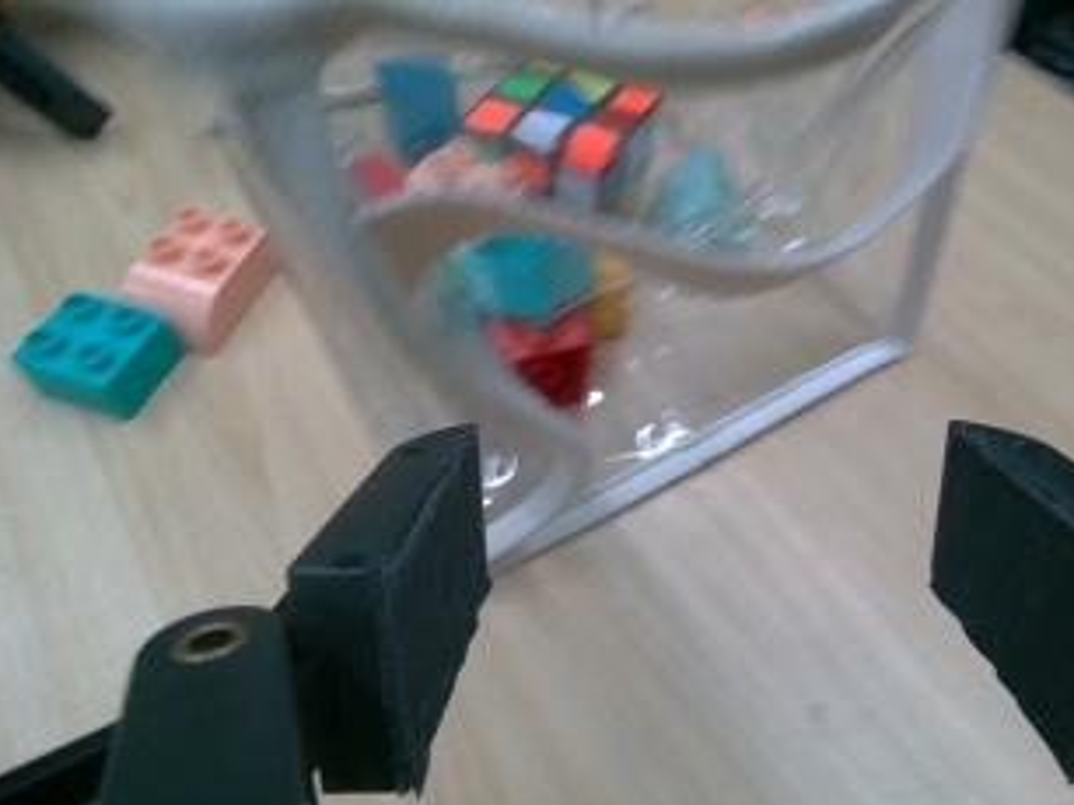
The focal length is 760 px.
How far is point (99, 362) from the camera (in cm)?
22.9
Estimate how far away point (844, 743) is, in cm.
21.7
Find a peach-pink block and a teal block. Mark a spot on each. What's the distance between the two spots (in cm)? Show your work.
Peach-pink block: at (208, 267), depth ≈ 25.5 cm
Teal block: at (99, 358), depth ≈ 22.9 cm
Difference across the image ≈ 3.7 cm
Depth difference = 25.5 - 22.9 = 2.6 cm
Total distance = √(difference across the image² + depth difference²) = √(3.7² + 2.6²) = 4.5 cm
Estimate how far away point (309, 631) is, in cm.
6.3
